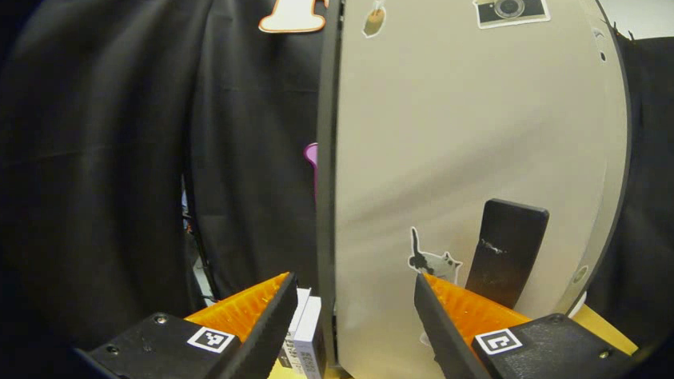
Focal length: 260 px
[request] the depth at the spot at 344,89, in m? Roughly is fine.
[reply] 0.25 metres
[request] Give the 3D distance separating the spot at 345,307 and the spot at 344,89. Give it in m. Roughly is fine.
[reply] 0.31 metres
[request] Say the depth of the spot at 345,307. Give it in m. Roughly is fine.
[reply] 0.31 metres
